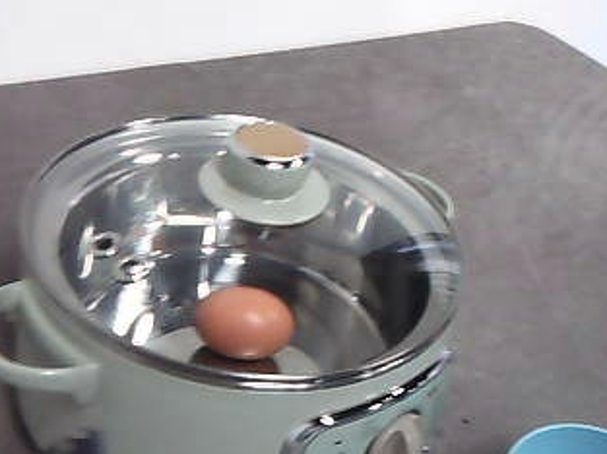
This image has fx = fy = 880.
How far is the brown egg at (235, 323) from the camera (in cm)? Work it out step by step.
Real span ≈ 5.7 cm
Endpoints: (196, 323), (293, 323)
Span in pixels = 293 - 196 = 97 px
Distance from the camera = focal length × real span / span in pixels = 880 × 5.7 / 97 = 51.7 cm
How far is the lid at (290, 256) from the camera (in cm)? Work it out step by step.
Real span ≈ 24.1 cm
Endpoints: (21, 221), (457, 279)
Span in pixels = √((457 - 21)² + (279 - 221)²) = 440 px
Distance from the camera = focal length × real span / span in pixels = 880 × 24.1 / 440 = 48.2 cm
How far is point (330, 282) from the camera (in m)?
0.582
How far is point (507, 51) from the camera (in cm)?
113.5
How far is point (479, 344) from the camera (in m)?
0.667
